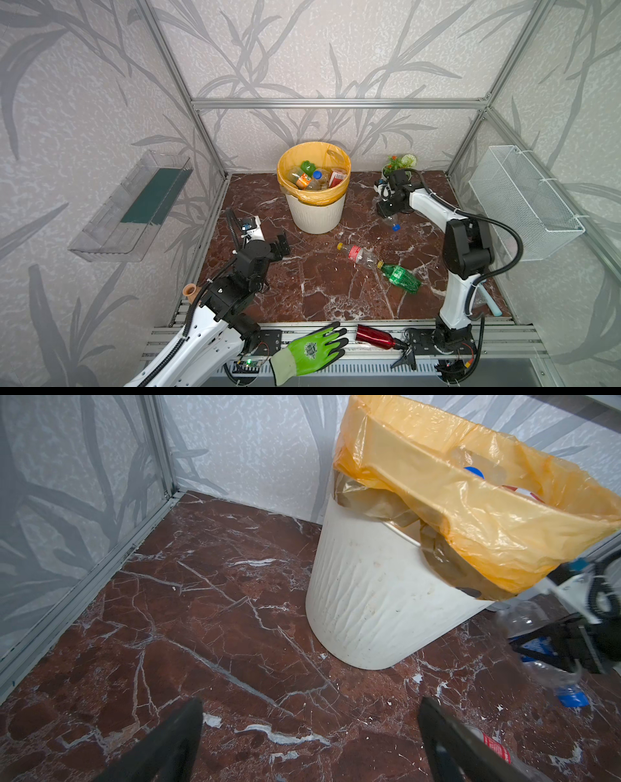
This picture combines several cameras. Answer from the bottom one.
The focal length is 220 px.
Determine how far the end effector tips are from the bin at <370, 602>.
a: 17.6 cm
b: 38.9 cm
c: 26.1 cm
a

